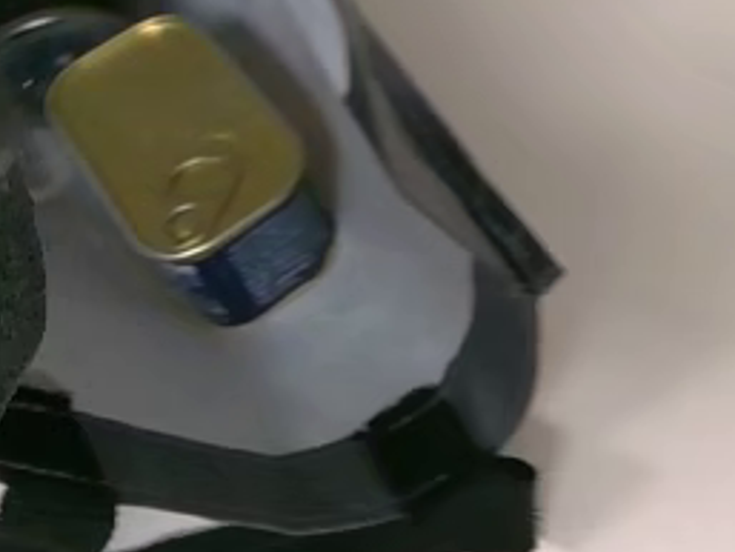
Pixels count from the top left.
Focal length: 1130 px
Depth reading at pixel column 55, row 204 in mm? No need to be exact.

410 mm.

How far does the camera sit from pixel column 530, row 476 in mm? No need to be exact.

318 mm.

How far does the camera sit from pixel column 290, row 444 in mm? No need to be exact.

355 mm.

